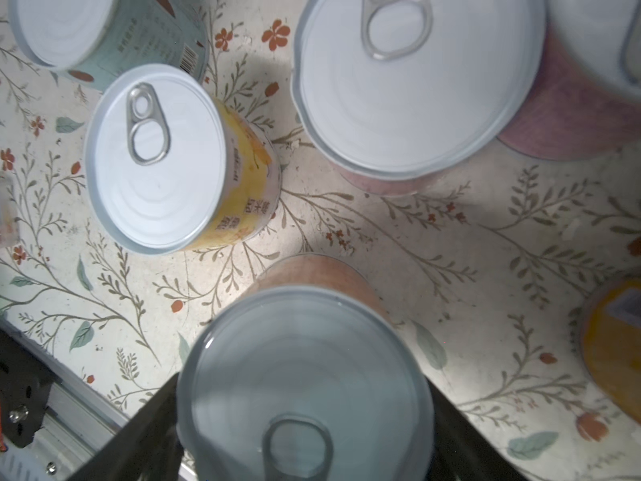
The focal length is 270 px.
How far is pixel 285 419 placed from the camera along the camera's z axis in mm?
78

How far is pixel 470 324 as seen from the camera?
14.4 cm

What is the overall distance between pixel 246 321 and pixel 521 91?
3.94 inches

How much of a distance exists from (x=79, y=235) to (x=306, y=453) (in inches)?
8.99

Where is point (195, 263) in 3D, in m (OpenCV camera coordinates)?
(-0.085, 0.014, 0.177)

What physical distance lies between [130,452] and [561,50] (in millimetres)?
149

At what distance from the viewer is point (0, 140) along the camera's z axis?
212 millimetres

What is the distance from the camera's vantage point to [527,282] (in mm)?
138

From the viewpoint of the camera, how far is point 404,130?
0.089m

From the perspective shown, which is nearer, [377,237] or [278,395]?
[278,395]

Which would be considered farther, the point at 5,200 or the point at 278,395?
the point at 5,200

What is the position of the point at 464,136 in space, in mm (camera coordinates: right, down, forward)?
(44, -30, 85)

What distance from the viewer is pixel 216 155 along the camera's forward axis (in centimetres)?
10.4

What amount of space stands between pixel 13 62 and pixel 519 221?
1.258 feet

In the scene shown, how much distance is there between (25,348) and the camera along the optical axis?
0.220m

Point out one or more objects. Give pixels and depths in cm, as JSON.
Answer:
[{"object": "silver pull-tab lid", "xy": [303, 361], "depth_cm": 7.6}]

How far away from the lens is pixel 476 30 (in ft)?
0.273

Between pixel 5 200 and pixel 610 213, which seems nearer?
pixel 610 213
